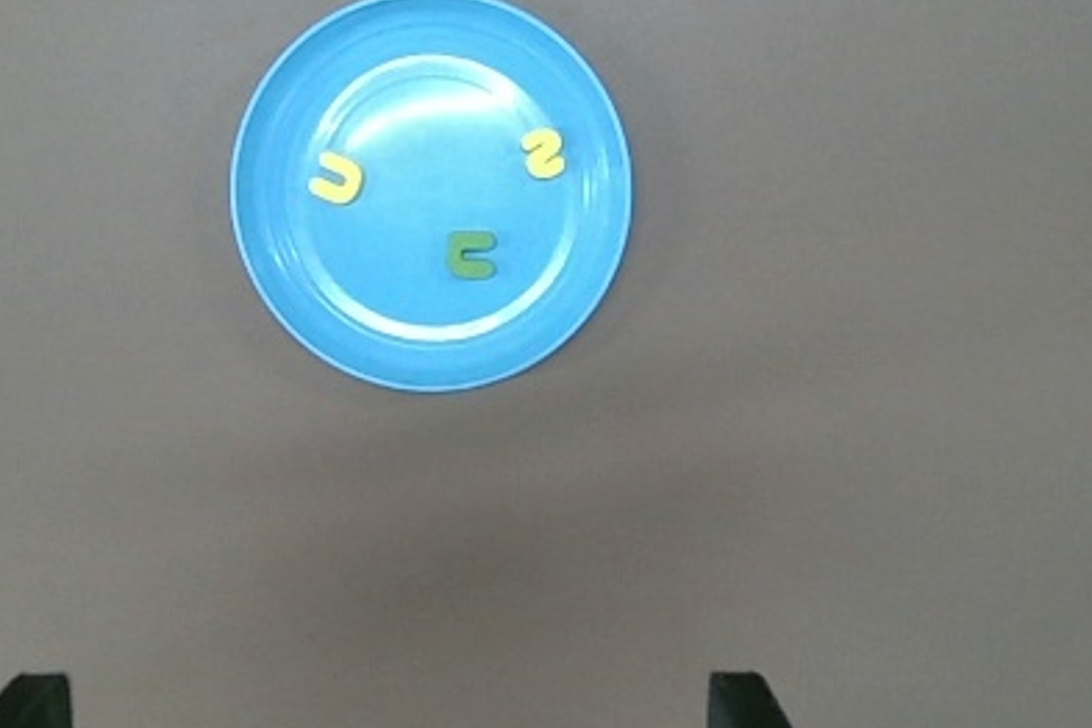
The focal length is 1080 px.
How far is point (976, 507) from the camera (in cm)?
56.7
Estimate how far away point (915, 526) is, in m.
0.569
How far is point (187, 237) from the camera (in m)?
0.557
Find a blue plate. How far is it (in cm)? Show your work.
Location: (432, 168)
Endpoints: (232, 190), (629, 190)
Size in pixels = 629 - 232 = 397 px
Real size ≈ 19.6 cm
Depth = focal length · real size / size in pixels = 1080 · 19.6 / 397 = 53.3 cm
